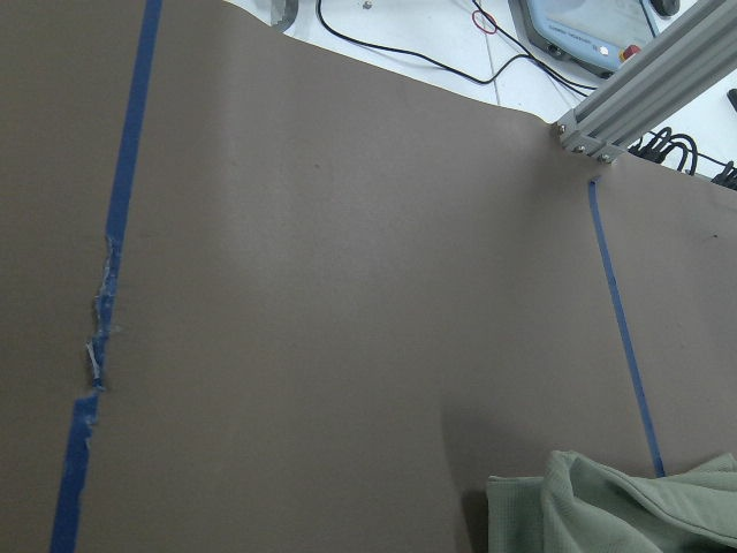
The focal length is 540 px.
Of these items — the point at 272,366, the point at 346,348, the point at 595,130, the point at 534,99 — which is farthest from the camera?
the point at 534,99

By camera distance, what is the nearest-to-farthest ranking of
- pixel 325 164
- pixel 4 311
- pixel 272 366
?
1. pixel 4 311
2. pixel 272 366
3. pixel 325 164

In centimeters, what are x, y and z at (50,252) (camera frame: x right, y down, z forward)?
(-16.7, -1.4, 28.0)

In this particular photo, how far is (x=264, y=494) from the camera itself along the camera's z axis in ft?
0.92

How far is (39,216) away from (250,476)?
0.18 m

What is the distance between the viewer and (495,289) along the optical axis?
0.41 metres

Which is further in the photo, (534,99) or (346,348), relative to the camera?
(534,99)

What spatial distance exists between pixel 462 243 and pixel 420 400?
5.20 inches

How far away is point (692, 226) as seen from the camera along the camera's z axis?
57.1cm

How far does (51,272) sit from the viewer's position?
0.908 feet

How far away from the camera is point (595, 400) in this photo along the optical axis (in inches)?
16.05

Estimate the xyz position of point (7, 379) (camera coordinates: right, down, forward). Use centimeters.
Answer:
(-16.9, 4.7, 24.9)

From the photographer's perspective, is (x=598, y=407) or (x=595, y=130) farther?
(x=595, y=130)

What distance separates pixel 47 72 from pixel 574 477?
41.2 cm

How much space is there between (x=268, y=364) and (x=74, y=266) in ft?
0.38

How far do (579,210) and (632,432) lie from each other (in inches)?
7.86

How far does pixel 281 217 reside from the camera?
13.79 inches

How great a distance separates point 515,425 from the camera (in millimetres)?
366

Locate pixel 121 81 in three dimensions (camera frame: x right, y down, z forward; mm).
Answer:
(-157, -126, 338)

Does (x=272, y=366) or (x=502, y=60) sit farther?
(x=502, y=60)

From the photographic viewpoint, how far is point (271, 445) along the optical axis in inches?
11.41

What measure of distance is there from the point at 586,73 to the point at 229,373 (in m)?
0.74

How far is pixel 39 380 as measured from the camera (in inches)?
10.01
